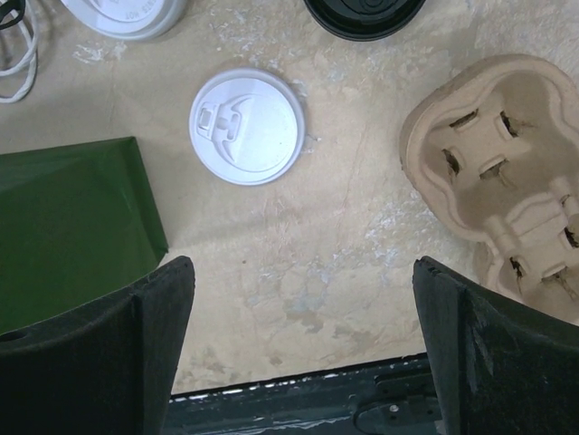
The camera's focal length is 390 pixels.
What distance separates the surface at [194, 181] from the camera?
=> The camera is 13.7 inches from the surface at [194, 181].
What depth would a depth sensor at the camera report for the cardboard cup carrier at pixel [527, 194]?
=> About 9.9 inches from the camera.
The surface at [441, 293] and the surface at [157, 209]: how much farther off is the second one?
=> Looks like 9.7 inches.
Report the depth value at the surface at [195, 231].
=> The camera is 14.5 inches from the surface at [195, 231].
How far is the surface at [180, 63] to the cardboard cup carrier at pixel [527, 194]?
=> Close to 10.6 inches.
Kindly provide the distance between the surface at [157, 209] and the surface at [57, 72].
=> 5.3 inches or so.
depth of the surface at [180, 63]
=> Maybe 12.2 inches.
